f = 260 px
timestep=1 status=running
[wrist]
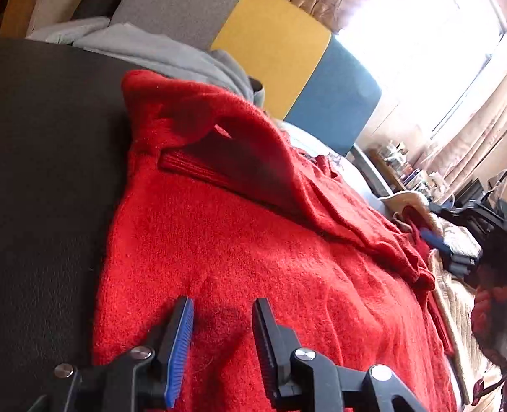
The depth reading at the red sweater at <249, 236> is 18 centimetres.
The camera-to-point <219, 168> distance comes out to 19 centimetres.
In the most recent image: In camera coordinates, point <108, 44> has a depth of 50 centimetres.
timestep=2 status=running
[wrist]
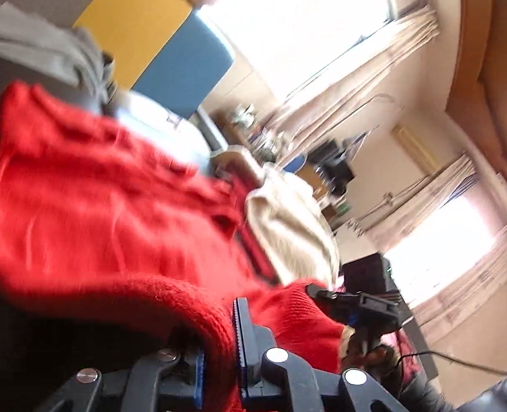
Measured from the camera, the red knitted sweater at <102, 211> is 25 centimetres away.
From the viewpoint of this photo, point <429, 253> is 262 centimetres away.
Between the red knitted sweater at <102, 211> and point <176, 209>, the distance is 14 centimetres.
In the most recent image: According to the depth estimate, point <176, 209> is 38 centimetres from the camera.
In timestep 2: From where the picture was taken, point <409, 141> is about 296 centimetres away.
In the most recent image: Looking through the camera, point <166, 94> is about 105 centimetres away.
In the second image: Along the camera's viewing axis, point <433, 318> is 237 centimetres out.
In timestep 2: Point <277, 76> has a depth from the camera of 175 centimetres.
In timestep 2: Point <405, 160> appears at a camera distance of 296 centimetres.
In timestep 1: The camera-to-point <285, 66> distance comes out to 87 centimetres.
